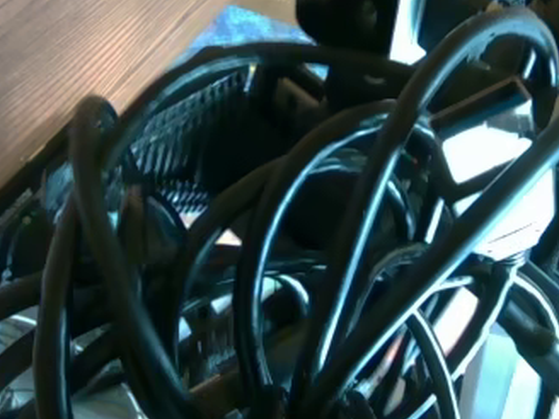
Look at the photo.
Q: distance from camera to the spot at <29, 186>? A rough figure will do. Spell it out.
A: Four hundred fifty-seven millimetres
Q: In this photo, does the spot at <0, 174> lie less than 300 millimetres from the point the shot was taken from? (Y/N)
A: N
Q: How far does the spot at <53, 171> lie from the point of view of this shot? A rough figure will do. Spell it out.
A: Four hundred seventy-one millimetres
